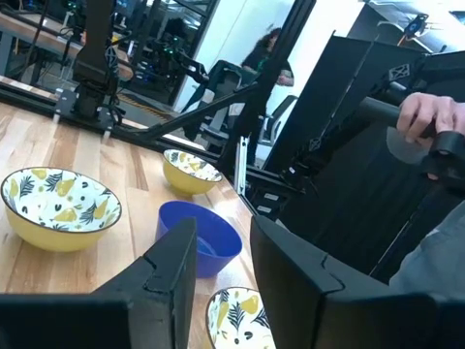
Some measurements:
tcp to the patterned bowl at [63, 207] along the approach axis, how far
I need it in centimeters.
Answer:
25.2 cm
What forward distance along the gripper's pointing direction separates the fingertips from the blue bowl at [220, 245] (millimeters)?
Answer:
303 mm
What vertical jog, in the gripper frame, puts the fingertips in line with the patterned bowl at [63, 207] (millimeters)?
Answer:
down by 111 mm
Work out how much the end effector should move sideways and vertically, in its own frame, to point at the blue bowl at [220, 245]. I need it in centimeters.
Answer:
right by 2.2 cm, down by 19.6 cm
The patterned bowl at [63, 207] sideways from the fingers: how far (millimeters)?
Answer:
left by 176 mm
